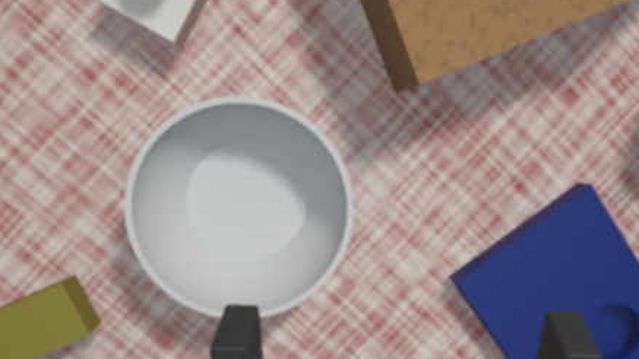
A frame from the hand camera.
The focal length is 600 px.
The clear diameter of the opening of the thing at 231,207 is 0.083 m.
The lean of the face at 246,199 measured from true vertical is 90 degrees.
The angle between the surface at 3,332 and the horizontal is 0 degrees.
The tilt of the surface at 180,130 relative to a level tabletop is 71 degrees.
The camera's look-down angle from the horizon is 85 degrees.
